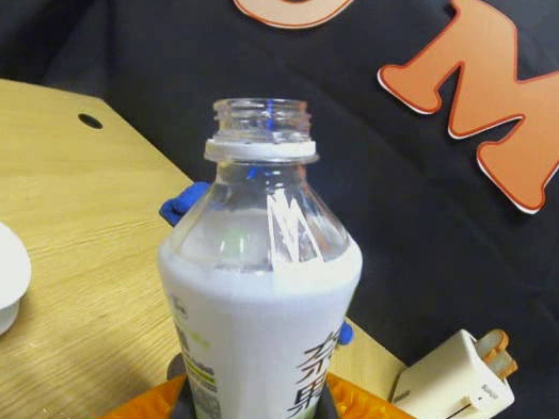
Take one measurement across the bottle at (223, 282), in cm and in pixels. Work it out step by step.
Real span ≈ 4.7 cm
Edge pixels: (158, 263), (343, 319)
Apparent span = √((343 - 158)² + (319 - 263)²) = 193 px
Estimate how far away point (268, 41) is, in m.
0.512
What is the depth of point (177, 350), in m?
0.285
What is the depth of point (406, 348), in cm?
52.7
